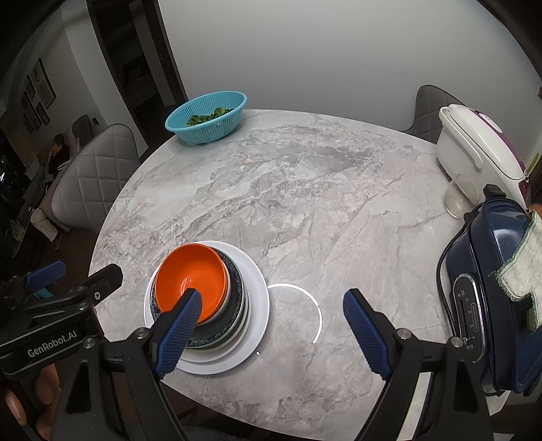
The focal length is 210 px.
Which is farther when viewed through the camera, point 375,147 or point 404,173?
point 375,147

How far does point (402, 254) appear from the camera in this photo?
329 mm

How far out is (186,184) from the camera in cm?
47.2

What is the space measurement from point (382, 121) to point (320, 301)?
1034 millimetres

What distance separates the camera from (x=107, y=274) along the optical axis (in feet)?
0.366

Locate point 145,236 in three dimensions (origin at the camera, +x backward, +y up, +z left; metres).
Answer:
(-0.406, -0.002, 0.284)

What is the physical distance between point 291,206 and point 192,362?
33.1 centimetres

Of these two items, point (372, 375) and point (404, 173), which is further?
point (404, 173)

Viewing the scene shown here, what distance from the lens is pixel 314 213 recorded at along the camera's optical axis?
391 millimetres

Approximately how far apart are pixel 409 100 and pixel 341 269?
3.297 ft

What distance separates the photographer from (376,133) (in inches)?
20.59

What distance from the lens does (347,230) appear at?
0.366 meters

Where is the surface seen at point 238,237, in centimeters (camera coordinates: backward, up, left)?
(-38.0, -0.5, 6.1)

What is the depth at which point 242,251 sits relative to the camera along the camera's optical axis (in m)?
0.336

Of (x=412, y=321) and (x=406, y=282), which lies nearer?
(x=412, y=321)

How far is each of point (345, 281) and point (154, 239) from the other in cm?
38.9

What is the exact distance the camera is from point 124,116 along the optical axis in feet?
4.717

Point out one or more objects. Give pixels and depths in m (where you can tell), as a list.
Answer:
- orange bowl (193, 276): 0.293 m
- marble table (305, 203): 0.406 m
- navy appliance (491, 288)
- blue-patterned plate (233, 281): 0.262 m
- large white plate (257, 294): 0.302 m
- white rice cooker (480, 149)
